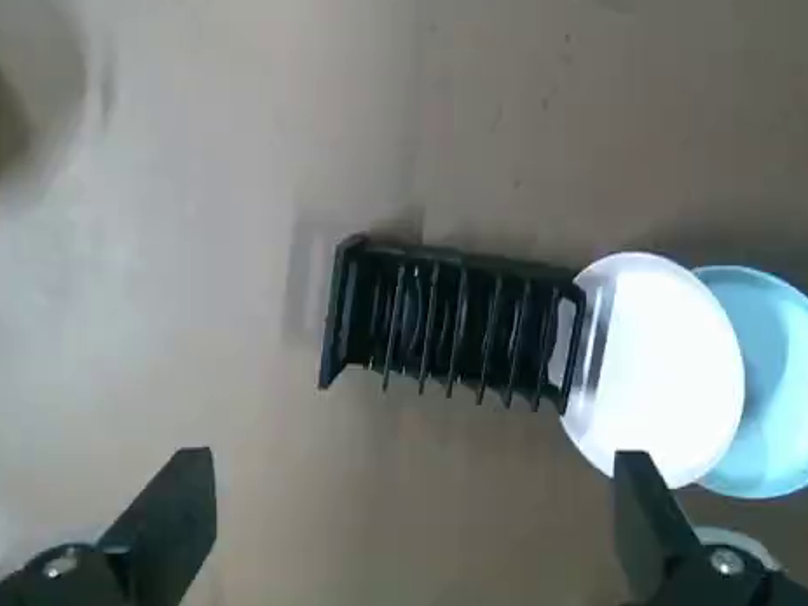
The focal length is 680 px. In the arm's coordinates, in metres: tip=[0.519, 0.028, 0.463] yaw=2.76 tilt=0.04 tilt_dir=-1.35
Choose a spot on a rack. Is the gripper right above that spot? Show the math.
Rack: at (449, 323)
Where the gripper would land: (459, 236)
Error right in the image ≈ -0.010 m
Error up in the image ≈ -0.072 m
Image right, in the arm's axes = (cos(yaw), sin(yaw)) = (cos(2.76), sin(2.76)) = (-0.928, 0.372)
Image up, in the arm's axes = (-sin(yaw), cos(yaw)) = (-0.372, -0.928)
Move = error right × image right + error up × image up = -0.010 × (-0.928, 0.372) + (-0.072) × (-0.372, -0.928) = (0.036, 0.063) m
Target = tip + move = (0.519, 0.028) + (0.036, 0.063) = (0.555, 0.091) m
Length of the move = √(0.036² + 0.063²) = 0.073 m
Lined up (within 0.02 m)? 0.073 ≥ 0.02, so no
